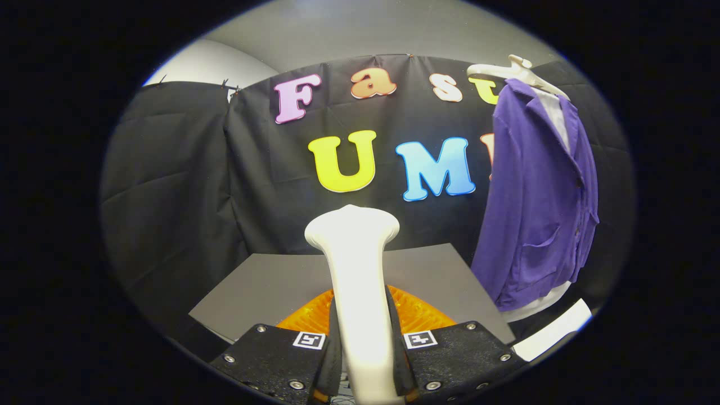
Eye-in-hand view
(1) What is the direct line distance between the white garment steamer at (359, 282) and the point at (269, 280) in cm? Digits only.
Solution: 29.8
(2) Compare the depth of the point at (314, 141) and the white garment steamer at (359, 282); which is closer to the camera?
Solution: white garment steamer at (359, 282)
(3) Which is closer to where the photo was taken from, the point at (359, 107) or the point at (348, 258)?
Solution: point at (348, 258)
